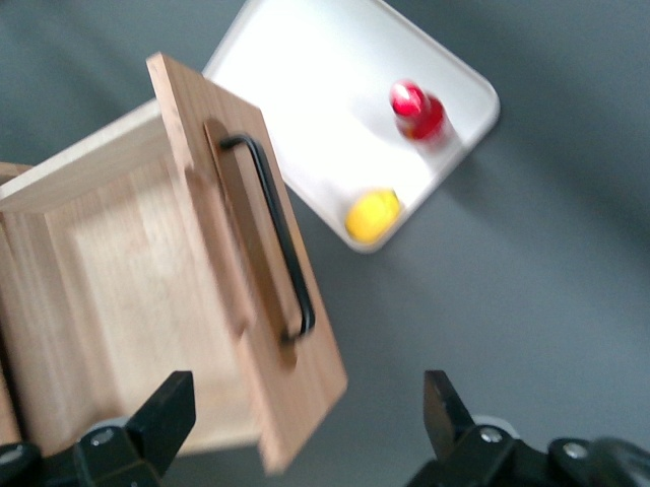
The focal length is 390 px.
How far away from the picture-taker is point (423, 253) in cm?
52.1

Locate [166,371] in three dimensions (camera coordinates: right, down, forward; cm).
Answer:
(-18.0, 14.1, 42.8)

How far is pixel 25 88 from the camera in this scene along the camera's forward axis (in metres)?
0.738

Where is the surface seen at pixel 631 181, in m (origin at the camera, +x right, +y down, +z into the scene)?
(0.341, -0.071, 0.438)

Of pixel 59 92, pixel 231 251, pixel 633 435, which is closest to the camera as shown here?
pixel 231 251

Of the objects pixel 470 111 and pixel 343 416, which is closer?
pixel 470 111

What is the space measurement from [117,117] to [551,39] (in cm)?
66.4

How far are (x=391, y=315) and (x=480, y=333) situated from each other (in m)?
0.117

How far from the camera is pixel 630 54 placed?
429mm

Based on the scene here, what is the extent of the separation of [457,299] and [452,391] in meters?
0.414

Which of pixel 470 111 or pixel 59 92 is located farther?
pixel 59 92

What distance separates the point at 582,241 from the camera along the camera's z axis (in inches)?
18.05

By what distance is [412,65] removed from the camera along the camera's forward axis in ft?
1.654

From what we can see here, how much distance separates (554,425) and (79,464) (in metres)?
0.548

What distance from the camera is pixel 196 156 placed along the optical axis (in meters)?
0.273

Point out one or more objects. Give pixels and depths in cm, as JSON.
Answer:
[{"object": "drawer", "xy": [131, 305], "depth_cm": 43.7}]

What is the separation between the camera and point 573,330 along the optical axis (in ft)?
1.536

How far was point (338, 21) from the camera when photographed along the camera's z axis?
20.92 inches
